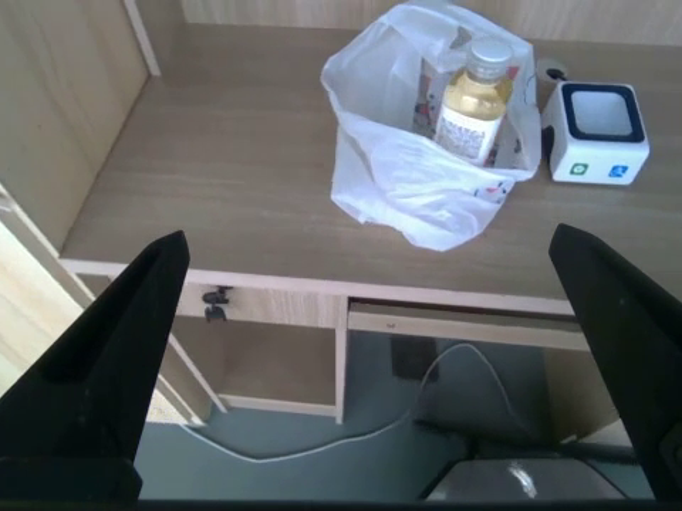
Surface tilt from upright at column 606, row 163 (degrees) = 9
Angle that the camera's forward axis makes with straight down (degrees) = 34
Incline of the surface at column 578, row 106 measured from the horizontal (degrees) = 8
